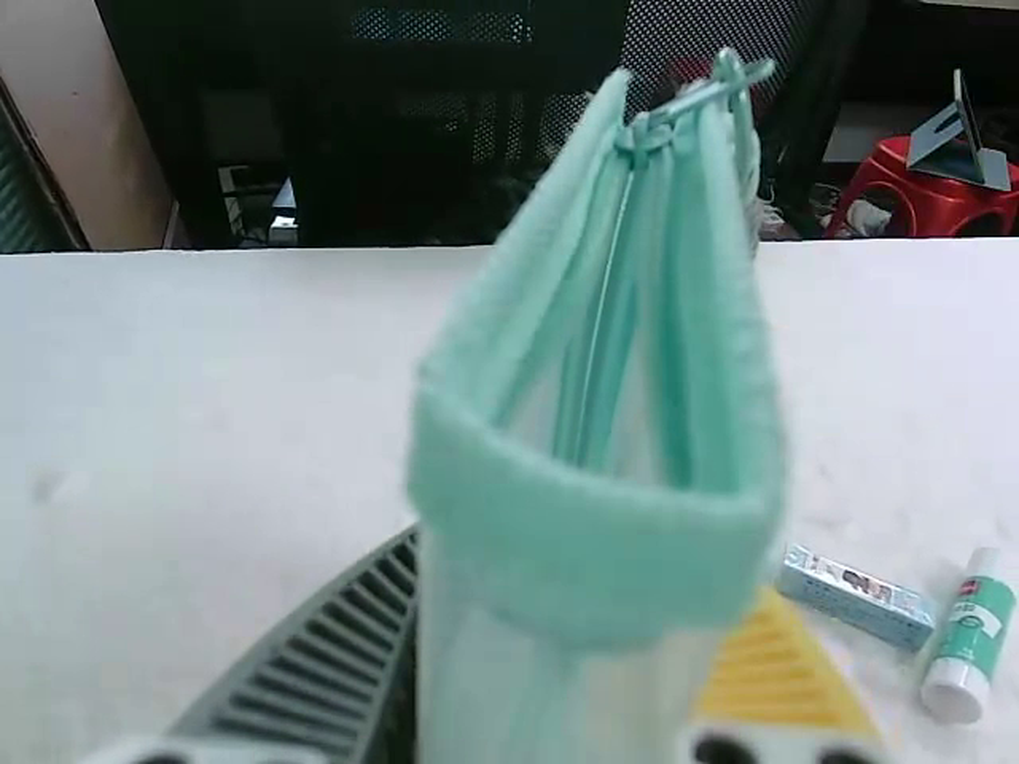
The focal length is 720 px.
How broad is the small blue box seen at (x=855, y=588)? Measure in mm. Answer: 20 millimeters
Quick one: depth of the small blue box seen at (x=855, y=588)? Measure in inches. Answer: 10.9 inches
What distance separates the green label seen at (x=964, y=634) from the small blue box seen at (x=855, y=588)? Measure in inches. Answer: 1.5 inches
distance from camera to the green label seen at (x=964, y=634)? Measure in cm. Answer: 26.4 centimeters
